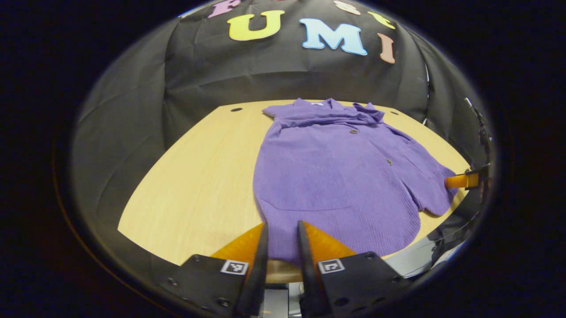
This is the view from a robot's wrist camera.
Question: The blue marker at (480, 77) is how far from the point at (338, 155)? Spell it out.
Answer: No blue marker visible.

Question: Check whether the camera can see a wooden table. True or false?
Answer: True.

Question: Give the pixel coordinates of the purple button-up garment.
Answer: (336, 176)

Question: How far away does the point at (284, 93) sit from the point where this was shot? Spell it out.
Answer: Seventy-three centimetres.

